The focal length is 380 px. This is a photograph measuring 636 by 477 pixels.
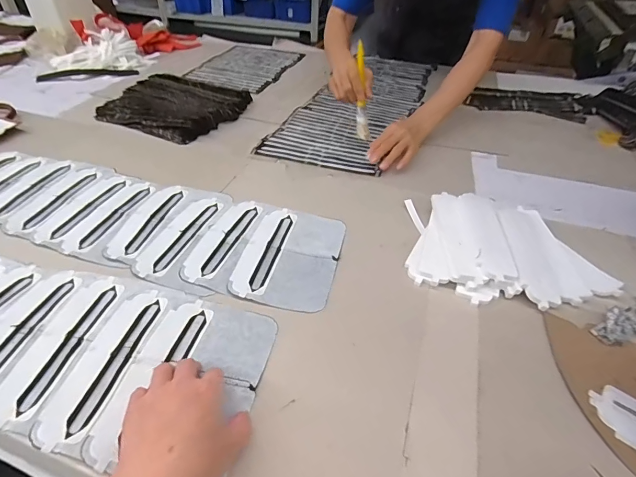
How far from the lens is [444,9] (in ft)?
4.014

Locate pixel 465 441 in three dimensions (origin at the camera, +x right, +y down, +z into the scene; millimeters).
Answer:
(133, 184, 353)

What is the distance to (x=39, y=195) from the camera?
62.8 cm

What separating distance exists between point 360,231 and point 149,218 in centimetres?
32.9

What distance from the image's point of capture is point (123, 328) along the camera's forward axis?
42.7 cm

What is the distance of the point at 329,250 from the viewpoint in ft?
1.819

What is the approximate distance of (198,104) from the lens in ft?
2.846

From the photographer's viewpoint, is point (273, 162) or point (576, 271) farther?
point (273, 162)

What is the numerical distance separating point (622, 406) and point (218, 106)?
0.858 metres

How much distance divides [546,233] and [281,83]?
0.824 m

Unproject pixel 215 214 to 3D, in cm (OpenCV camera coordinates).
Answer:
(-16.5, -3.9, 60.5)

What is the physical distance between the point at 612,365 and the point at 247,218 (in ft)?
1.616

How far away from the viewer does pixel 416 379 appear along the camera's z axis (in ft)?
1.299

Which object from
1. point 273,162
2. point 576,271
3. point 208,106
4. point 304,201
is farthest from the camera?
point 208,106

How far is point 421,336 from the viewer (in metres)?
0.441

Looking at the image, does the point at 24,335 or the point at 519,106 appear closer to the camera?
the point at 24,335

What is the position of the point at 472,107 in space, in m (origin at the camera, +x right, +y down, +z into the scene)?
(0.384, -0.328, 0.974)

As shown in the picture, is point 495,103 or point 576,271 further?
point 495,103

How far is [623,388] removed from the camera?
40.5 centimetres

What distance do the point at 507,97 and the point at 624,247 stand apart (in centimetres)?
57.5

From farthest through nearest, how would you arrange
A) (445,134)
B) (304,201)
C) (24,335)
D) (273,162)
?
(445,134) > (273,162) > (304,201) > (24,335)

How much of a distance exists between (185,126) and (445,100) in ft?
1.758

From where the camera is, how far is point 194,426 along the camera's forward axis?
10.70 inches
